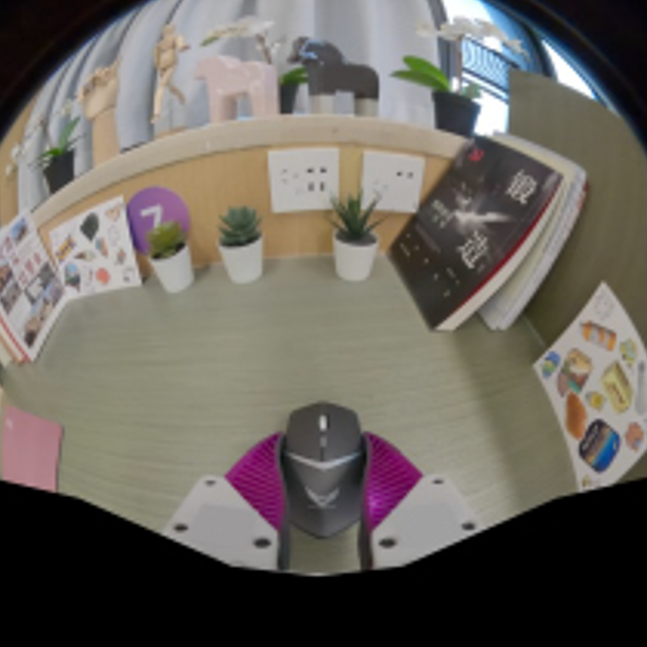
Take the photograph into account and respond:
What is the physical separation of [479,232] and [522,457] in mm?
243

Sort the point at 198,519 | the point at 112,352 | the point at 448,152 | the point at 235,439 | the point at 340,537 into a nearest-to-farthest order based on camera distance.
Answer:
the point at 198,519, the point at 340,537, the point at 235,439, the point at 112,352, the point at 448,152

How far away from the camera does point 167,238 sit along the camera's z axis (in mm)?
300

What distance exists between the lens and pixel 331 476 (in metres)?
0.110

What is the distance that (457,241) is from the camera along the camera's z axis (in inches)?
11.15

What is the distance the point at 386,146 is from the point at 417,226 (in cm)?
12.4

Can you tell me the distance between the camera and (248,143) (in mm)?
271

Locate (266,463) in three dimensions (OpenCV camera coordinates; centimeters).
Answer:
(-2.6, 6.4, 10.9)

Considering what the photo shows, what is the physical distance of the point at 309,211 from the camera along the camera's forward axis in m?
0.351

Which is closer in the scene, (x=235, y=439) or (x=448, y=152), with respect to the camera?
(x=235, y=439)

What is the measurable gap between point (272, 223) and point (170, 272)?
0.156m

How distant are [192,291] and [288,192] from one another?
0.612ft

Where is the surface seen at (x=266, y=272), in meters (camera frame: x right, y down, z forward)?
(-0.080, -0.072, 0.371)

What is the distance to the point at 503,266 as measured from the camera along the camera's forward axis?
0.760 ft

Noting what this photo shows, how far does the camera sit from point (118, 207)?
0.918ft

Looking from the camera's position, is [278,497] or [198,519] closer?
[198,519]

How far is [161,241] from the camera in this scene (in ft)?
0.977

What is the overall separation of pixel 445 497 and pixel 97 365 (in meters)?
0.373

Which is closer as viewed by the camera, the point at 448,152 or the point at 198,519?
the point at 198,519

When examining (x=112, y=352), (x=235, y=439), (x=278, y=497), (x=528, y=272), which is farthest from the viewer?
(x=112, y=352)

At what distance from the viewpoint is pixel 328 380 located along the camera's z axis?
25.0 centimetres

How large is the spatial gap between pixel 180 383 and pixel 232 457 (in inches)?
3.87

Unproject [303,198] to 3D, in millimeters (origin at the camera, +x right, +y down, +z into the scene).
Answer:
(-26, -166, 331)
